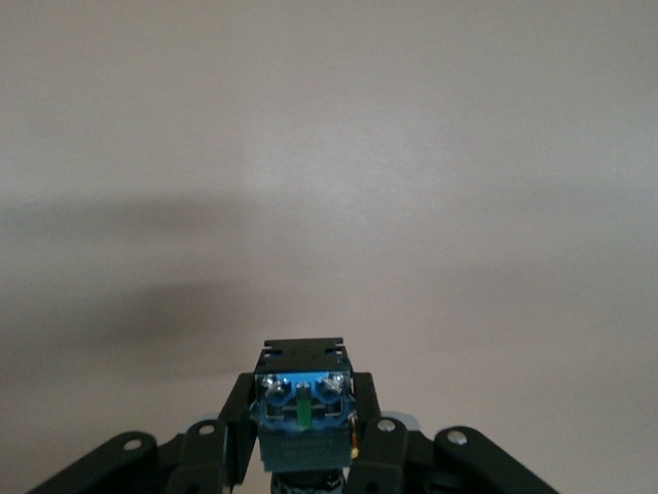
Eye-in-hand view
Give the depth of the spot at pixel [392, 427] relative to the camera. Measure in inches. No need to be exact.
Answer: 5
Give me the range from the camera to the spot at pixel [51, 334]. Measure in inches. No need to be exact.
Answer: 13
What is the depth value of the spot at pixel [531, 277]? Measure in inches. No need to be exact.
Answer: 16
